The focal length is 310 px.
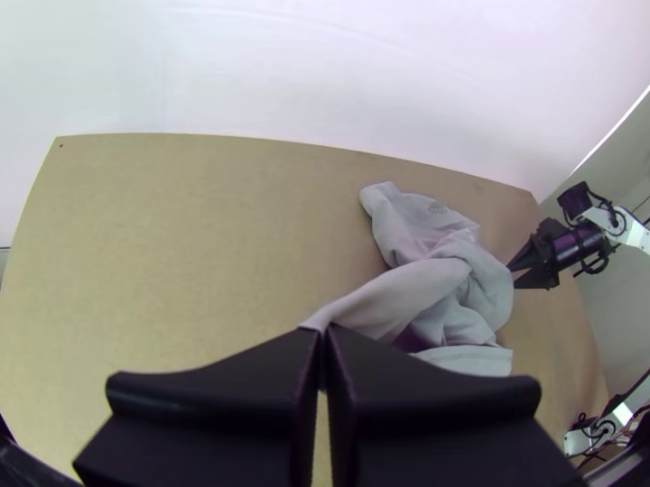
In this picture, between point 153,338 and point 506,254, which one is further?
point 506,254

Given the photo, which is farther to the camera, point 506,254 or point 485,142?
point 485,142

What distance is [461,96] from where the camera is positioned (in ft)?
1.781

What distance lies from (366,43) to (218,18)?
23.0 centimetres

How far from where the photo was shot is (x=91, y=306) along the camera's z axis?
286 mm

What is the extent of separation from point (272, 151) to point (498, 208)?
551 mm

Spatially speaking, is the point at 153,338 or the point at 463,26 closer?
the point at 153,338

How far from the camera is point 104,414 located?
0.231 metres

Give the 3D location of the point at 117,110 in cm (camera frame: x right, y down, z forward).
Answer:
(-34.2, -22.2, 39.8)

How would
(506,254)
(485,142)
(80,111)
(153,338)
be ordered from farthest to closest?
(485,142), (506,254), (80,111), (153,338)

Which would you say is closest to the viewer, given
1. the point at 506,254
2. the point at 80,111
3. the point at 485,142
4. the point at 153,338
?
the point at 153,338

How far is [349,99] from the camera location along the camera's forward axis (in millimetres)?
512

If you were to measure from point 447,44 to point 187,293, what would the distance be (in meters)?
0.561

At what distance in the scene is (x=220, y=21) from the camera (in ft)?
1.105

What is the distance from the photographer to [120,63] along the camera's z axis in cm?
33.3

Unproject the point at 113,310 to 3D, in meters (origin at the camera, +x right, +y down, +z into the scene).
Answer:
(-0.245, 0.077, 0.295)

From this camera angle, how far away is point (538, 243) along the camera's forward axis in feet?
1.416

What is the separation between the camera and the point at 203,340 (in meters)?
0.320

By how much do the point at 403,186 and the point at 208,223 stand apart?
36.8cm

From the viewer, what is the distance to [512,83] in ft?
1.696

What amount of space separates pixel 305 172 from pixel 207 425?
0.497m

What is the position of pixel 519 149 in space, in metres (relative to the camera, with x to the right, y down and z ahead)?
(0.540, -0.264, 0.717)

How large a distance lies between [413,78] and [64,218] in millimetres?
607
